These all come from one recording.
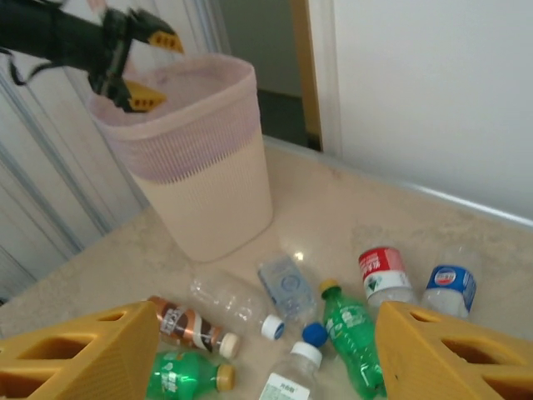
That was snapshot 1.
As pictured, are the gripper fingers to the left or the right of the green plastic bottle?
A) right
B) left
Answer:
B
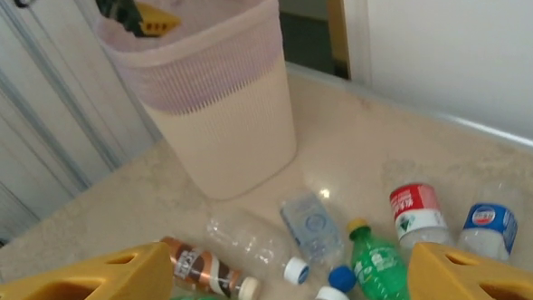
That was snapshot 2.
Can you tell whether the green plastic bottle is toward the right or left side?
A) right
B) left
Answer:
A
